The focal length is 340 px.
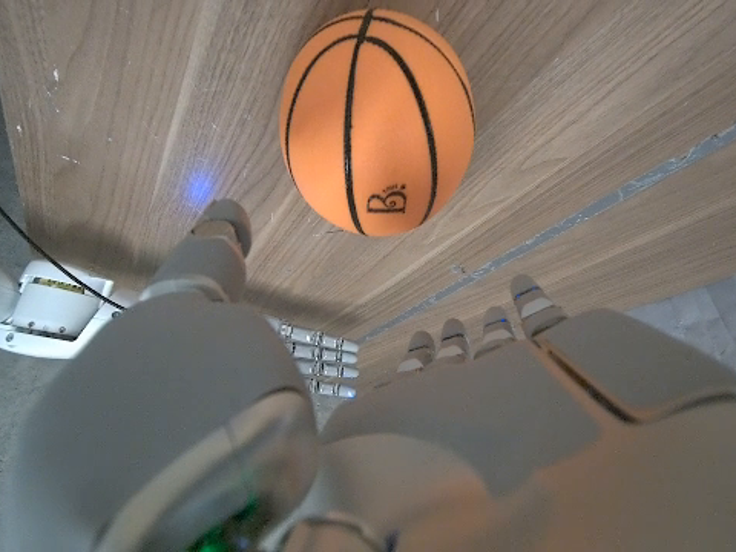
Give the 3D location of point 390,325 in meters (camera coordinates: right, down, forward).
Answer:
(0.039, 0.079, 0.582)

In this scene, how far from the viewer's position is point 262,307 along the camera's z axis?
0.547 m

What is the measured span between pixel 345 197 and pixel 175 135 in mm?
198

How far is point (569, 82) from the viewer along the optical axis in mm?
241

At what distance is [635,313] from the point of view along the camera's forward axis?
19.62 inches

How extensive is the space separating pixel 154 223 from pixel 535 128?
39.1cm

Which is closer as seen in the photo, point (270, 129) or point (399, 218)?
point (399, 218)

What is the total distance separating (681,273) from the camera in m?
0.422

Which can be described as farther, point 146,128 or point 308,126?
point 146,128

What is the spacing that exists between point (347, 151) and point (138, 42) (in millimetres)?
180

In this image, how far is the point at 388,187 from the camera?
0.572 feet

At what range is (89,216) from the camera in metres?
0.383

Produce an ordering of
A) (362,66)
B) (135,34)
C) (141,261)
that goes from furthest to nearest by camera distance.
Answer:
(141,261)
(135,34)
(362,66)

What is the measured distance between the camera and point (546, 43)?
0.222 m

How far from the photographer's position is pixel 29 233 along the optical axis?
413 millimetres

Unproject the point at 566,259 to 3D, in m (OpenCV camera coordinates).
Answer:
(0.245, -0.018, 0.411)

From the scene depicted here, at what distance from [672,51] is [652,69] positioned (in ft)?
0.041
